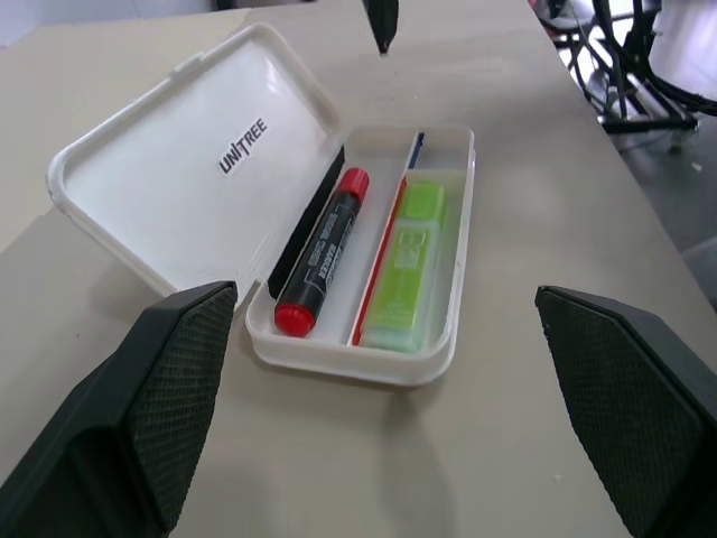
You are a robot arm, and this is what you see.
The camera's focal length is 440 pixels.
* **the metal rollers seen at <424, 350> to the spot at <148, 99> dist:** can't see any metal rollers
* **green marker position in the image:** <404, 263>
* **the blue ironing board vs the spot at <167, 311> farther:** blue ironing board not visible
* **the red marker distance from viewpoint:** 21.5 cm
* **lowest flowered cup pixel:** no lowest flowered cup in view
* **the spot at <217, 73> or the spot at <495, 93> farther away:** the spot at <495, 93>
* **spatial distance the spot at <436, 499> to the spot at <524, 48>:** 44.2 cm
